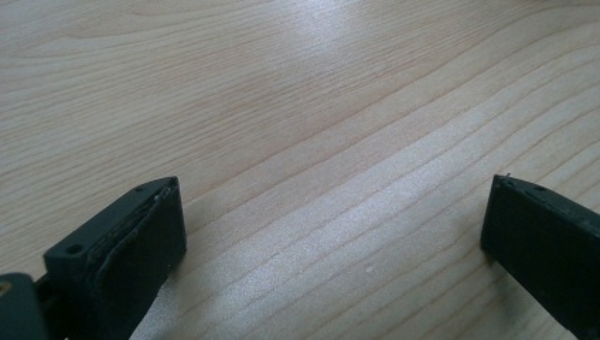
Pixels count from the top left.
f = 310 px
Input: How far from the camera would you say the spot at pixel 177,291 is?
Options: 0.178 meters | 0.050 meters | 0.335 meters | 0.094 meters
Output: 0.094 meters
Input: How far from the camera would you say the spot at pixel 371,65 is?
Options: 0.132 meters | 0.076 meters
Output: 0.132 meters
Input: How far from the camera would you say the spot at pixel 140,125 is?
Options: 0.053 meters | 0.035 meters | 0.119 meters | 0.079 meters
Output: 0.119 meters
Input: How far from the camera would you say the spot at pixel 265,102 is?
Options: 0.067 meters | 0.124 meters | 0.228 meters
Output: 0.124 meters
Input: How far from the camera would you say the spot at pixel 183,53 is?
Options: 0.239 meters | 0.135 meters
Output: 0.135 meters
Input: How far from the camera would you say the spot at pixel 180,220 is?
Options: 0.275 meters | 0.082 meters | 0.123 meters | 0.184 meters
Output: 0.082 meters
